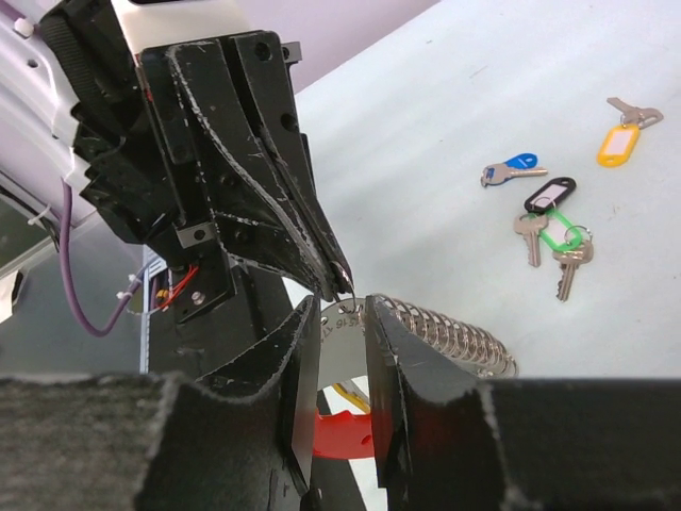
If this photo were flipped left-to-right, on which side would the yellow key tag near 620,141 appear, left or right? left
Gripper shoves the yellow key tag near 620,141 sideways, camera view: which way does it go, left or right? right
